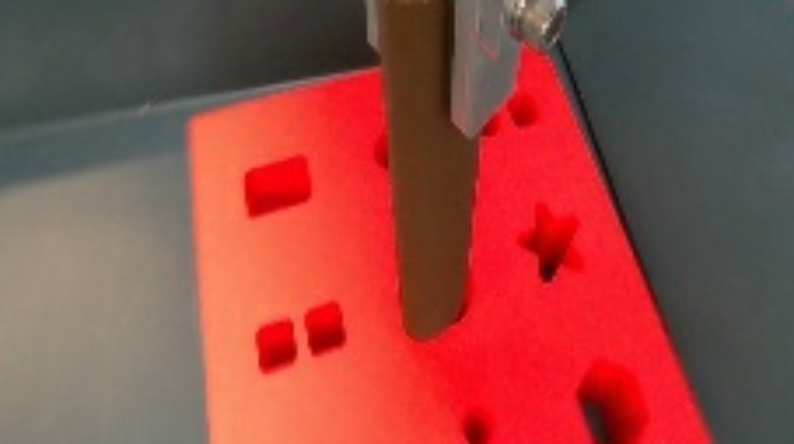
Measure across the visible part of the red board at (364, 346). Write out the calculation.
Physical size ≈ 23.1 cm
Opposite edges: (207, 360), (657, 321)
Apparent size = √((657 − 207)² + (360 − 321)²) = 452 px
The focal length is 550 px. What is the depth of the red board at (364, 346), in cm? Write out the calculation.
Distance from the camera = focal length × physical size / apparent size = 550 × 23.1 / 452 = 28.1 cm
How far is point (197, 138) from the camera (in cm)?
31.9
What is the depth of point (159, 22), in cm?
35.9
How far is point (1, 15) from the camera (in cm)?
33.2
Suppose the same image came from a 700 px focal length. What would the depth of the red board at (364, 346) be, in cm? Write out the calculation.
Distance from the camera = focal length × physical size / apparent size = 700 × 23.1 / 452 = 35.8 cm
